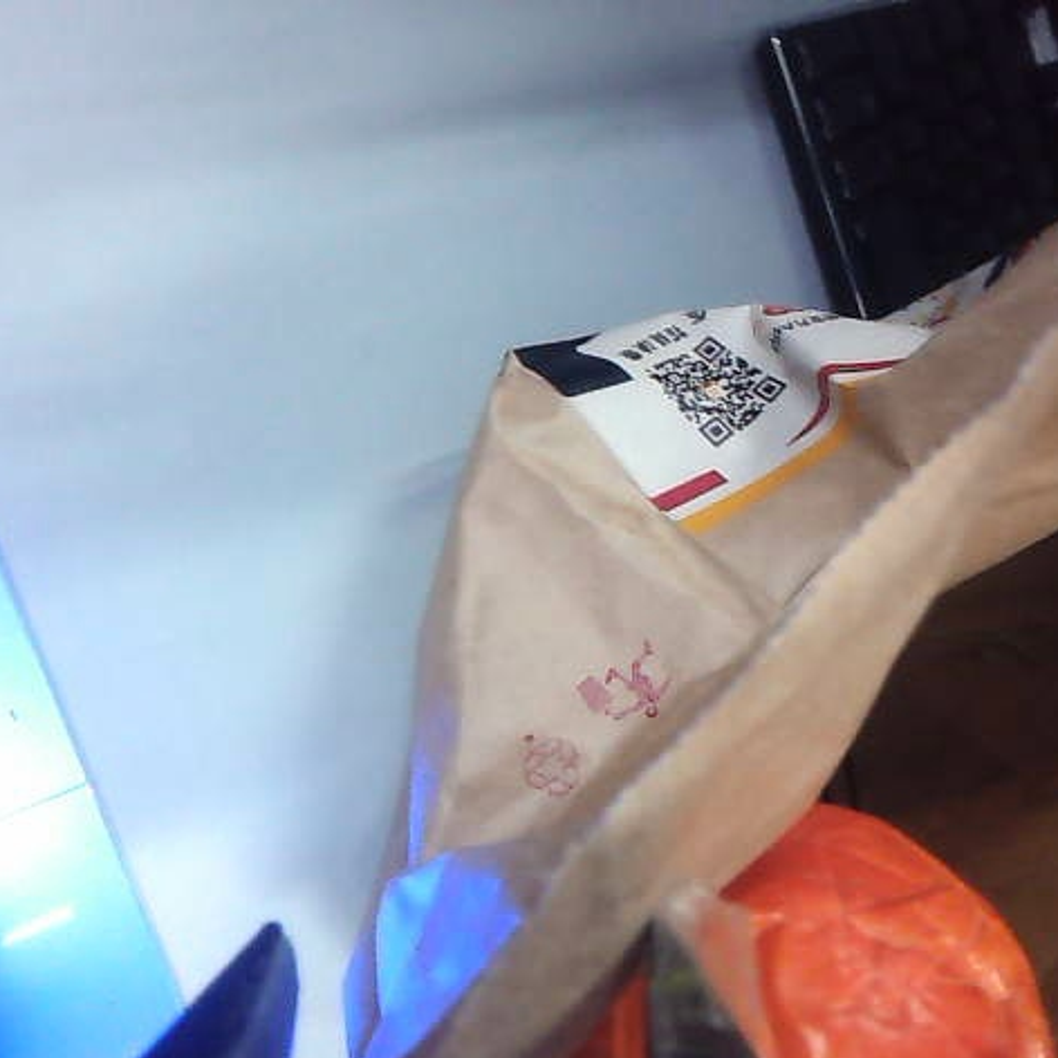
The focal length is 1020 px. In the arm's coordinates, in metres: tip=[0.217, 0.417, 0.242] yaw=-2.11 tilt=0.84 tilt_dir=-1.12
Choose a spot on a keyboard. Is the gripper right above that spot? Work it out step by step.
Keyboard: at (956, 133)
Where the gripper would land: (125, 746)
Offset right in the image ≈ 0.284 m
Offset up in the image ≈ 0.235 m
Image right, in the arm's axes = (cos(yaw), sin(yaw)) = (cos(-2.11), sin(-2.11)) = (-0.513, -0.858)
Image up, in the arm's axes = (-sin(yaw), cos(yaw)) = (0.858, -0.513)
Move = offset right × image right + offset up × image up = 0.284 × (-0.513, -0.858) + 0.235 × (0.858, -0.513) = (0.056, -0.364) m
Goal = tip + move = (0.217, 0.417) + (0.056, -0.364) = (0.273, 0.053) m
Length of the move = √(0.056² + (-0.364)²) = 0.368 m
Lined up (within 0.02 m)? 0.368 ≥ 0.02, so no
